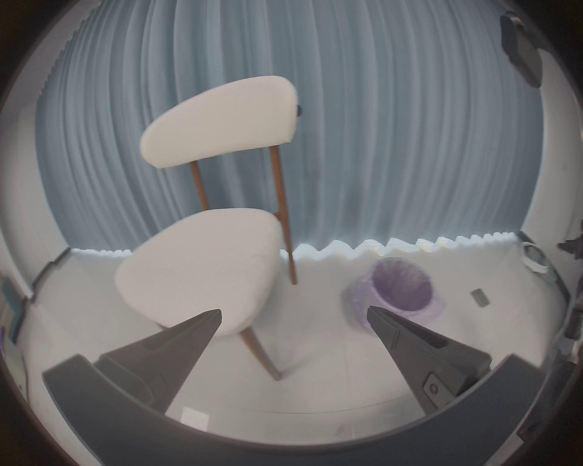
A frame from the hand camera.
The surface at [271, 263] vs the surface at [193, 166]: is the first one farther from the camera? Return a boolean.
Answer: false
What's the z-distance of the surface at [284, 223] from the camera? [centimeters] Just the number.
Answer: 54.6
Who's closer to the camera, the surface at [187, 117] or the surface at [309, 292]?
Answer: surface at [187, 117]
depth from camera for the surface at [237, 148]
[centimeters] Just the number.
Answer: 37.9
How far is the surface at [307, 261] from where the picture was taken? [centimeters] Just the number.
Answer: 87.7
